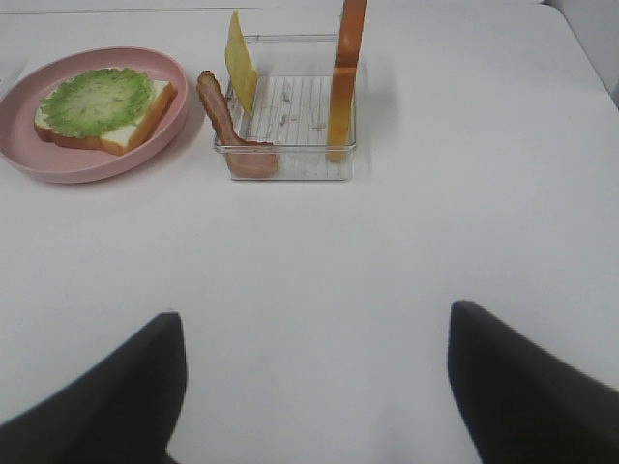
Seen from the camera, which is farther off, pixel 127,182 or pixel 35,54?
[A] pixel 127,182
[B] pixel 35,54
[B]

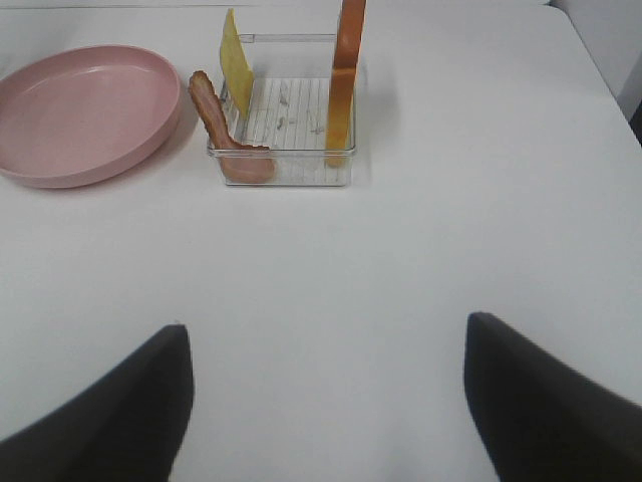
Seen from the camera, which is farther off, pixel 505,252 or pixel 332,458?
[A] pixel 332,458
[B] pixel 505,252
[B]

